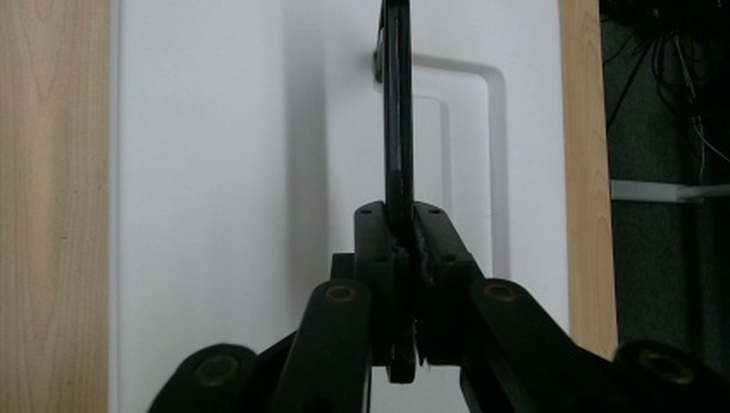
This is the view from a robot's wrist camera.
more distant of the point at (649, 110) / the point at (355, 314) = point at (649, 110)
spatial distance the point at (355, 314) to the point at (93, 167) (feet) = 0.8
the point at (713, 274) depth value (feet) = 4.7
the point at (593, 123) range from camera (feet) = 1.3
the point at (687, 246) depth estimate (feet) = 4.6
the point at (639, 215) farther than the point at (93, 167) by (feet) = 3.5
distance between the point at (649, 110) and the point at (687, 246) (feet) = 1.7
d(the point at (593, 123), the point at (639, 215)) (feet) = 3.9
